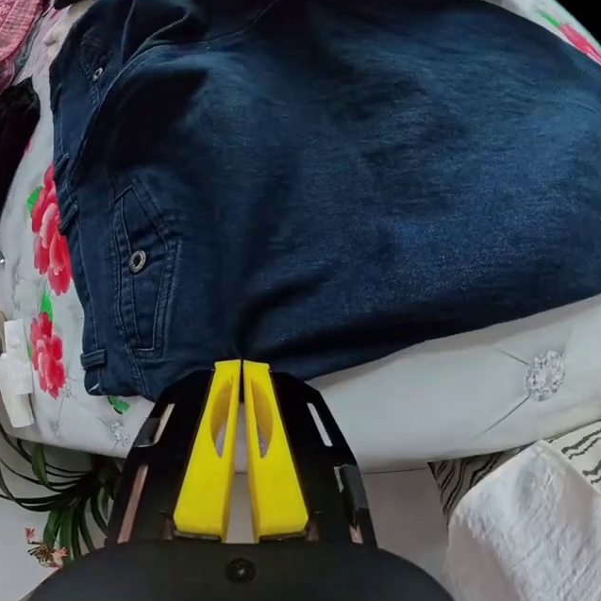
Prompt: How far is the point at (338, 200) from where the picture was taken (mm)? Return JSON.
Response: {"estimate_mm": 180}

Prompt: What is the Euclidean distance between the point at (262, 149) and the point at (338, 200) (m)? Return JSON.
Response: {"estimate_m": 0.063}

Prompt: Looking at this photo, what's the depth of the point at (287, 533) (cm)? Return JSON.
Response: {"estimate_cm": 4.9}

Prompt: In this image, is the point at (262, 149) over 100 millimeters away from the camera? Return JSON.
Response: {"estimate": true}

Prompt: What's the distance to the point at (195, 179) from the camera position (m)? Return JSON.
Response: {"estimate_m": 0.193}

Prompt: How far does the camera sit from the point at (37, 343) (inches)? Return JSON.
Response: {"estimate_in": 11.7}

